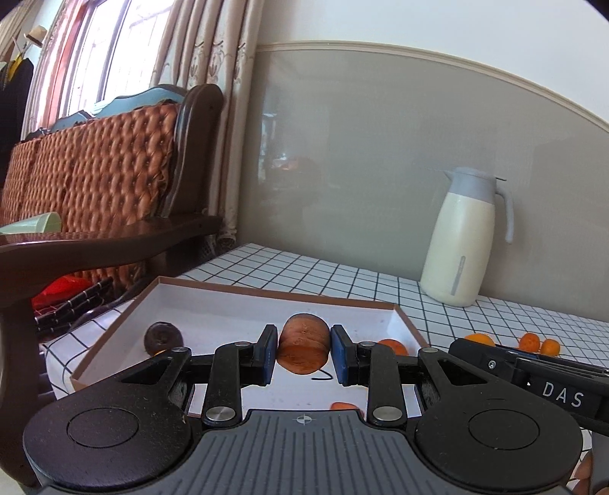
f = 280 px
distance from point [362, 248] to the dark purple fruit located at [163, 337]? Answer in a sentence.

Measured point to point, point [362, 248] and the dark purple fruit located at [163, 337] are 51.4cm apart.

what depth is point [362, 248] at
Tell me briefly.

Point [362, 248] has a depth from the camera of 67.2cm.

how far is it the white-lined cardboard tray located at [213, 304] to the cream thermos jug located at [458, 250]
Reply in plain English.

Straight-line distance, the white-lined cardboard tray located at [213, 304] to the cream thermos jug located at [458, 250]: 43.0cm.

How much is the distance from point [391, 209] to point [516, 364]? Tell me briefly.

distance from point [391, 209] to point [516, 364] is roughly 57.1cm

What's the depth of the white-lined cardboard tray located at [213, 304] in this frame? Answer in a sentence.

In camera coordinates, the white-lined cardboard tray located at [213, 304] has a depth of 35.5cm.

In three-dimensional space, how far apart are point [237, 206] and point [512, 163]? Tell me briefly.

Going straight from point [237, 206] to point [512, 163] covers 71.1cm.

